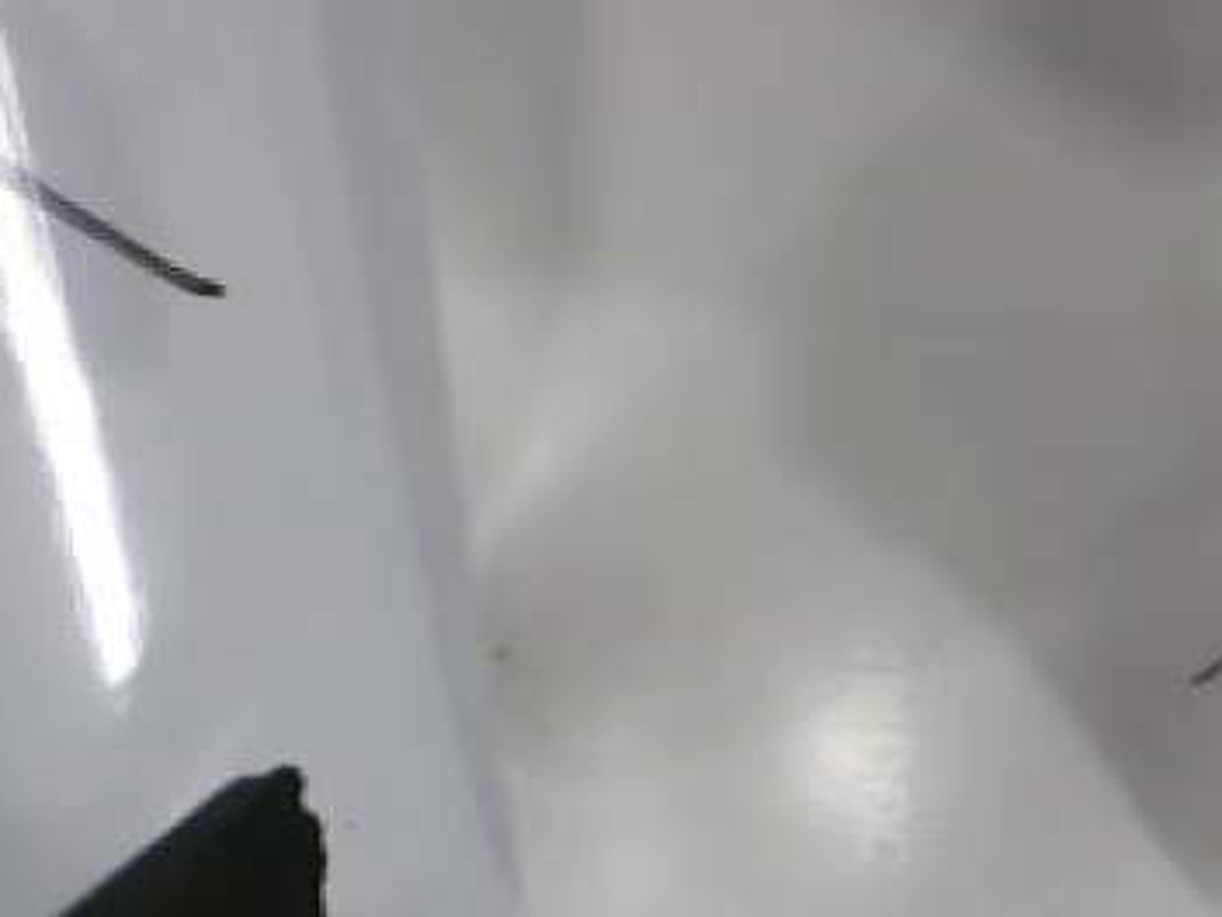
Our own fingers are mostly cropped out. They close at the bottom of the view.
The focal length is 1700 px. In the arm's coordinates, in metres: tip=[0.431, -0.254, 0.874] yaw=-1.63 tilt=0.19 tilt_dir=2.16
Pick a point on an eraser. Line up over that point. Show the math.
Eraser: pixel (897, 515)
Spot straight below the gripper: (820, 773)
Gap right in the picture ≈ 0.005 m
Gap up in the picture ≈ 0.022 m
Picture right, in the arm's axes = (cos(yaw), sin(yaw)) = (cos(-1.63), sin(-1.63)) = (-0.059, -0.998)
Picture up, in the arm's axes = (-sin(yaw), cos(yaw)) = (0.998, -0.059)
Move = gap right * picture right + gap up * picture up = 0.005 * (-0.059, -0.998) + 0.022 * (0.998, -0.059) = (0.022, -0.006) m
Target = tip + move = (0.431, -0.254) + (0.022, -0.006) = (0.453, -0.260) m
Distance to move = sqrt(0.022^2 + (-0.006)^2) = 0.023 m
Already lined up (within 0.02 m)? 0.023 >= 0.02, so no
